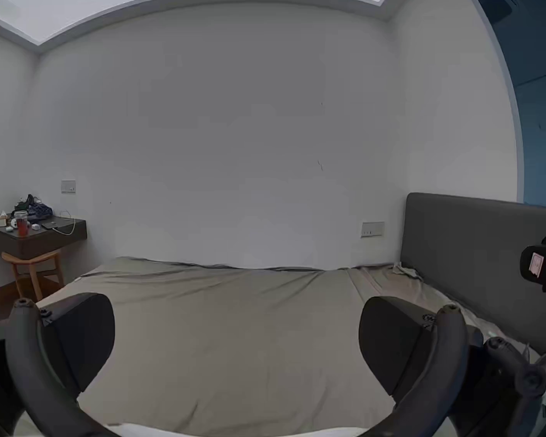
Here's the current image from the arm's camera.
| the spot at 357,84 distance from viewpoint (cm) | 119.8 |
| distance camera to the spot at 158,254 (cm) | 128.4 |
| Distance (the spot at 415,195, the spot at 245,65) (cm) | 135.8 |
| lens-to-spot at 245,65 distance (cm) | 111.4 |
| the spot at 216,9 depth value (cm) | 100.4 |
